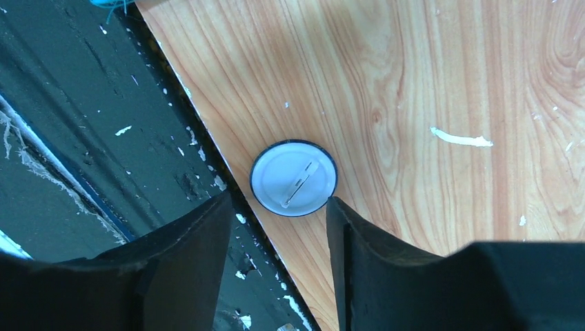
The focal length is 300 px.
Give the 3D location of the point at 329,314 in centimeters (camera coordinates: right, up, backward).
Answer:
(2.7, -10.1, -19.9)

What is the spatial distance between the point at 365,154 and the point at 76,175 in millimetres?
140

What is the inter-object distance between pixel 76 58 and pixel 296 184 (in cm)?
10.9

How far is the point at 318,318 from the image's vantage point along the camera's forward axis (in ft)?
0.658

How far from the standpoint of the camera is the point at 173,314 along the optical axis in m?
0.078

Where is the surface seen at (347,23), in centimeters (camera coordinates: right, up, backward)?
(2.3, 5.6, -11.7)

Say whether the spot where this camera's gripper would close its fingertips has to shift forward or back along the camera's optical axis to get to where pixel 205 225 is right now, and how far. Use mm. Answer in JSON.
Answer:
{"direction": "back", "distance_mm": 45}

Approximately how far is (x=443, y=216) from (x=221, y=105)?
0.133 m

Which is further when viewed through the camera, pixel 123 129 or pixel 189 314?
pixel 123 129

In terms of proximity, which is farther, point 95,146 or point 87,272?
point 95,146

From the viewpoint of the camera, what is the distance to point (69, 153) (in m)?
0.137

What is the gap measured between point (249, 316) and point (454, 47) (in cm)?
19.3

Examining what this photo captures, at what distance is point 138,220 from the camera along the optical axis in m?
0.158

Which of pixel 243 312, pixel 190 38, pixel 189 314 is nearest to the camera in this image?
pixel 189 314

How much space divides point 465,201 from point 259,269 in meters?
0.123

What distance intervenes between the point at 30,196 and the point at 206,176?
0.086m

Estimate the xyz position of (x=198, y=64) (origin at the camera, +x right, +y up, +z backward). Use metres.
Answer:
(-0.038, 0.041, -0.122)

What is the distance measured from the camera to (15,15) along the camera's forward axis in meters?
0.112

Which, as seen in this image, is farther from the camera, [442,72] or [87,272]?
[442,72]

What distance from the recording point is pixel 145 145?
13.8cm

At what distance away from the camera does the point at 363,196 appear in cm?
15.6

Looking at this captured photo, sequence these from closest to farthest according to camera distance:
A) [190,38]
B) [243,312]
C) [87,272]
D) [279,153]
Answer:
1. [87,272]
2. [190,38]
3. [279,153]
4. [243,312]

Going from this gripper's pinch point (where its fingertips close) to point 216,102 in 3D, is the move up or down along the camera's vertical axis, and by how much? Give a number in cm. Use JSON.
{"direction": "up", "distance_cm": 4.5}

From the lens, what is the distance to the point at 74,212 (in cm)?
14.9

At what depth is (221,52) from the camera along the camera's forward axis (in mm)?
121

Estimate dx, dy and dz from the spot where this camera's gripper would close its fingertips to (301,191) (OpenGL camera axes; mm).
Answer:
(12, 4, 0)

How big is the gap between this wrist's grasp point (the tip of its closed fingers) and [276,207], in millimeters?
6
